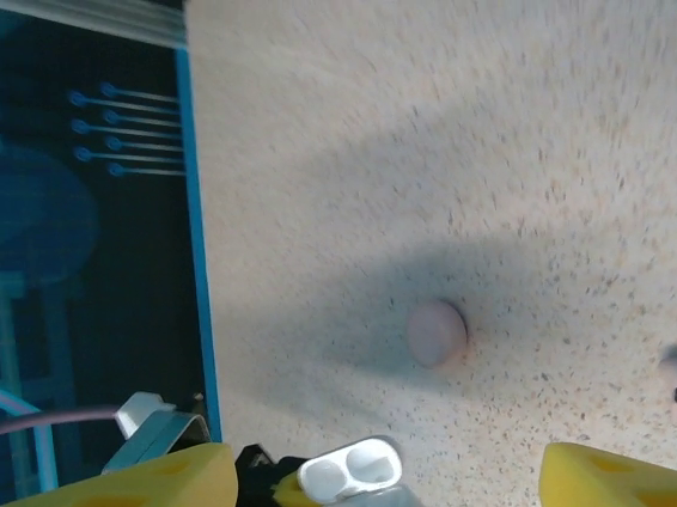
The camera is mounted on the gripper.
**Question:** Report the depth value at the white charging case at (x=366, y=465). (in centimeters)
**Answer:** ~20.9 cm.

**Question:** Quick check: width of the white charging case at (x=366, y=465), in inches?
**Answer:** ~0.9 in.

